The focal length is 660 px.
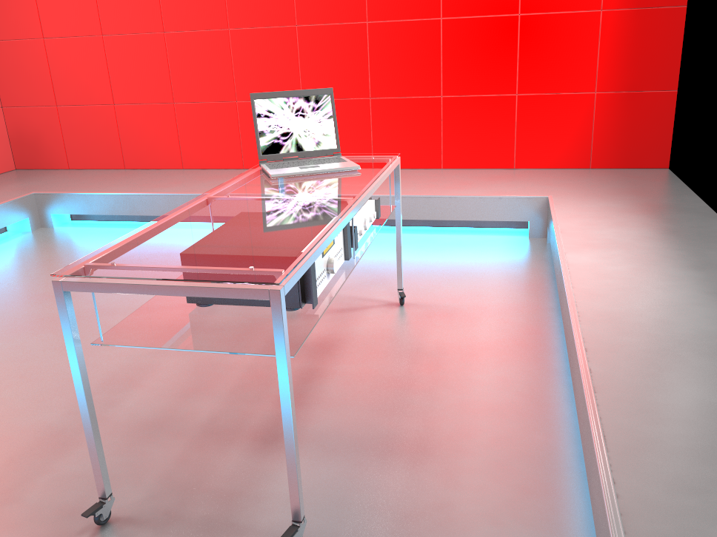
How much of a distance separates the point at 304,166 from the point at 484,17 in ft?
7.77

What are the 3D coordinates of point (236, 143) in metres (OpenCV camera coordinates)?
(-0.91, -0.93, 4.92)

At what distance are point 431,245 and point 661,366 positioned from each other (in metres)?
2.04

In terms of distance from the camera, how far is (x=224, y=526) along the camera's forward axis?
1690 mm

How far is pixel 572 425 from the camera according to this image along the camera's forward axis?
203cm

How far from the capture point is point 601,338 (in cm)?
204

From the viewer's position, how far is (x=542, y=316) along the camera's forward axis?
2810 millimetres

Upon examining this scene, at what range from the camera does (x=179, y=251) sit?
5.32ft

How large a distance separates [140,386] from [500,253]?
6.76 feet

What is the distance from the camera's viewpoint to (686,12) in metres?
3.98

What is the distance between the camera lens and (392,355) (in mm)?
2536

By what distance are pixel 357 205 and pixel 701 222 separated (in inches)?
78.1

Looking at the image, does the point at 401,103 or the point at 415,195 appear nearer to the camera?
the point at 415,195

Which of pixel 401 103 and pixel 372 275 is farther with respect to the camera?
pixel 401 103

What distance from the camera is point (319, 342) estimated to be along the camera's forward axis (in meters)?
2.67

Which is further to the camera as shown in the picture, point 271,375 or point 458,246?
point 458,246

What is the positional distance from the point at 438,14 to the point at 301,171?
242 cm

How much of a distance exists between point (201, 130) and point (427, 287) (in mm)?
2581

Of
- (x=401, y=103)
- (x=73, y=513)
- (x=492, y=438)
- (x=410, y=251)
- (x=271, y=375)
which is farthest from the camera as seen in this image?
(x=401, y=103)

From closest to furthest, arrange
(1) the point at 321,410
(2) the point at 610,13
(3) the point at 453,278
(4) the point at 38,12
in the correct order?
1. (1) the point at 321,410
2. (3) the point at 453,278
3. (2) the point at 610,13
4. (4) the point at 38,12

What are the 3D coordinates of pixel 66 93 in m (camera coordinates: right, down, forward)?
(-2.26, -1.35, 5.09)

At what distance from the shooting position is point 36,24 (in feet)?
16.3

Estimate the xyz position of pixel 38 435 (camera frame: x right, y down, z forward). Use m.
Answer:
(-1.03, 0.54, 2.13)
